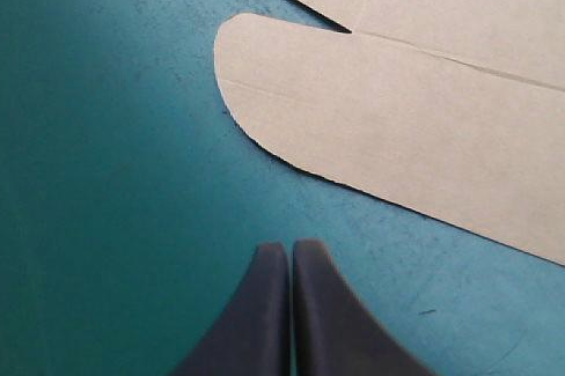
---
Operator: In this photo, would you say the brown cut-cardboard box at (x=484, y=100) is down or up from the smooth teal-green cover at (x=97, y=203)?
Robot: up
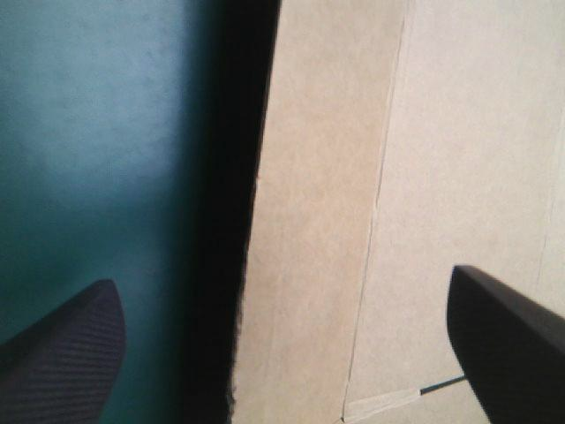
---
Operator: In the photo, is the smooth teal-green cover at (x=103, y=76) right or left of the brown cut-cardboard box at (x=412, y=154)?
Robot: left
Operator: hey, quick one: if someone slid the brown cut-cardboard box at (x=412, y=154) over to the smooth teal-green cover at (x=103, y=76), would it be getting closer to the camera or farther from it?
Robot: closer
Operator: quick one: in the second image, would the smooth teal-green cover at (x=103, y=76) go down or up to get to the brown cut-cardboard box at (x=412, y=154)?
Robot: down
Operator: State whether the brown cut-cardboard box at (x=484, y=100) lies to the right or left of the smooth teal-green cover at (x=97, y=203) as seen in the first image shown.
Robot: right
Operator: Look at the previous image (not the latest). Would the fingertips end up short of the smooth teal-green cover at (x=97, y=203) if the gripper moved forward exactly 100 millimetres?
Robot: yes
